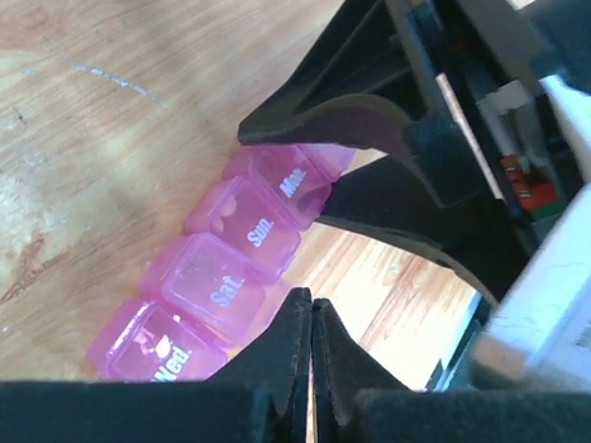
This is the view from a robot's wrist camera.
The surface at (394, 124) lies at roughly 11.1 centimetres from the camera.
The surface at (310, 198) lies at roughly 20.7 centimetres from the camera.
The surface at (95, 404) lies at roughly 3.4 centimetres from the camera.
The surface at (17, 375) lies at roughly 15.2 centimetres from the camera.
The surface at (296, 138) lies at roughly 16.8 centimetres from the camera.
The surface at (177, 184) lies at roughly 19.2 centimetres from the camera.
